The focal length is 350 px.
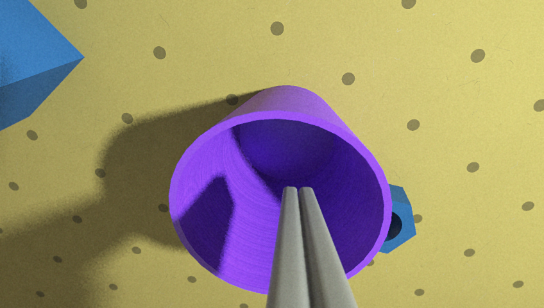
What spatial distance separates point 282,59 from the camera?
7.74 inches

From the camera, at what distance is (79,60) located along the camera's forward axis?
0.20m

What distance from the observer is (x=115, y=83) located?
210 millimetres

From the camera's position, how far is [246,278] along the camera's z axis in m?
0.16

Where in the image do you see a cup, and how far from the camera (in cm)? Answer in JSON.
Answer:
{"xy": [253, 178], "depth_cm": 21.6}

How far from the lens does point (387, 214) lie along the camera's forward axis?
13.9 cm

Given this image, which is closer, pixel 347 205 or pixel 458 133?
pixel 347 205

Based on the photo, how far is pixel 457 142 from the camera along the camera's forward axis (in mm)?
210

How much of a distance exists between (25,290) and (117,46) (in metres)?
0.23

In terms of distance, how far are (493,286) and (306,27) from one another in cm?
22.6

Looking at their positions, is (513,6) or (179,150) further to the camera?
(179,150)

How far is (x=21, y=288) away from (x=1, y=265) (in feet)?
0.09

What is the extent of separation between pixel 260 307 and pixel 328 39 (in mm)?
211

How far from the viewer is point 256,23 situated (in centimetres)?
18.9

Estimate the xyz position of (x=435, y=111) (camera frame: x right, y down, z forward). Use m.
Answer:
(0.094, -0.024, 0.203)

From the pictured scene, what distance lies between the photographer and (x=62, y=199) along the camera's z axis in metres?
0.25

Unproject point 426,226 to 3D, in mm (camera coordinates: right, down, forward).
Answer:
(104, 48, 238)

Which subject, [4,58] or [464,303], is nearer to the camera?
[4,58]
